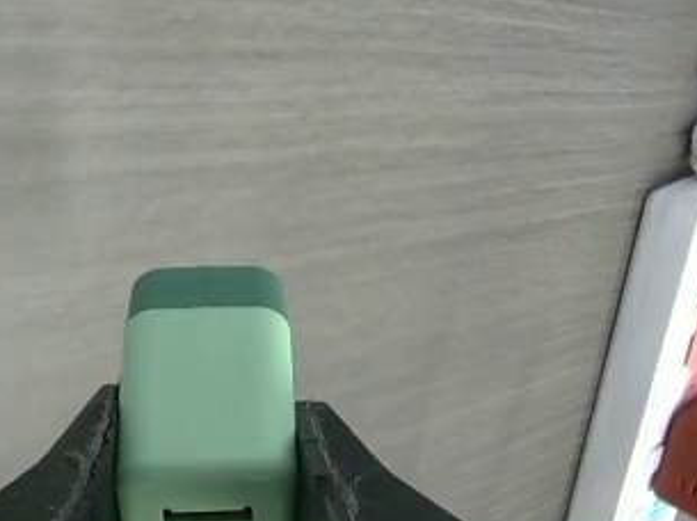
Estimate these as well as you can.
sensor-to-point (147, 183) distance (inches): 8.9
sensor-to-point (355, 250) distance (inches): 11.7
sensor-to-point (133, 254) distance (inches): 9.1
sensor-to-point (403, 225) distance (inches): 12.2
